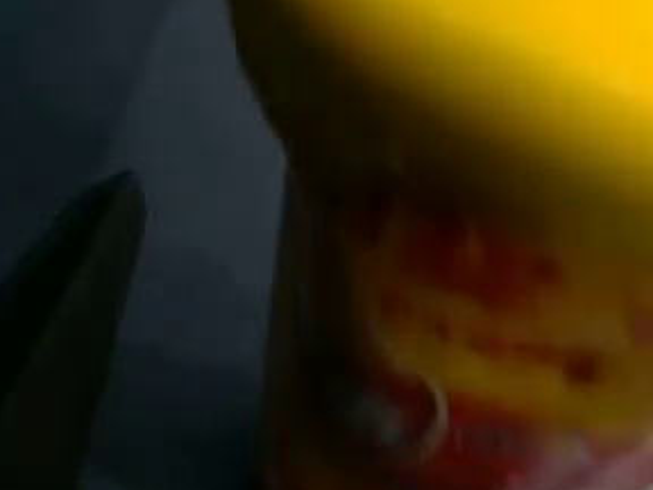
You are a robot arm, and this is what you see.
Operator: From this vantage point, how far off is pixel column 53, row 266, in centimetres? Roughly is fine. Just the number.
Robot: 10
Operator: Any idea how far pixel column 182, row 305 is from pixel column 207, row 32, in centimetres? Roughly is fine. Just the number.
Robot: 14
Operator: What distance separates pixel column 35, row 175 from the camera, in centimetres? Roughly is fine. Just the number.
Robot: 28
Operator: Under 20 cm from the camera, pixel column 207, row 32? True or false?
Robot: false
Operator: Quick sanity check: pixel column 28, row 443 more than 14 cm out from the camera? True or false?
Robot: false
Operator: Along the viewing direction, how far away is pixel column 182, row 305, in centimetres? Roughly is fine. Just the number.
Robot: 26
